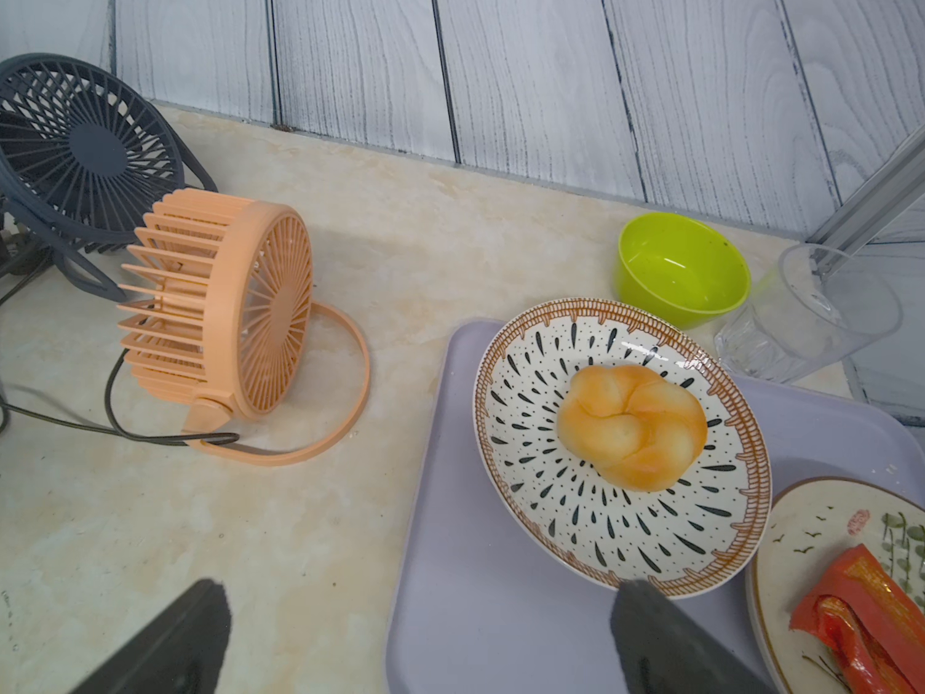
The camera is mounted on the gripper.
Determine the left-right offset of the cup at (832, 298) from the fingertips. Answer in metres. 0.312 m right
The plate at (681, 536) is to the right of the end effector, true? Yep
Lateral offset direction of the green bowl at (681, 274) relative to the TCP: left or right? Right
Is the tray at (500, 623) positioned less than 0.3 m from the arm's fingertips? Yep
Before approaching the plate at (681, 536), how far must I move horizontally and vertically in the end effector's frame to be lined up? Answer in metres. 0.164 m right and 0.130 m down
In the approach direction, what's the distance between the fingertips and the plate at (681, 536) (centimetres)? 12.7 cm
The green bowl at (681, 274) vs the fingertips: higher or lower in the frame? Higher
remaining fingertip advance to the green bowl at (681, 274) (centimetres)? 32.7 cm
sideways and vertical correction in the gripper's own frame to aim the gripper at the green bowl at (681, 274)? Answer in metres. 0.246 m right and 0.030 m down
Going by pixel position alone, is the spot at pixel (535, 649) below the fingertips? Yep
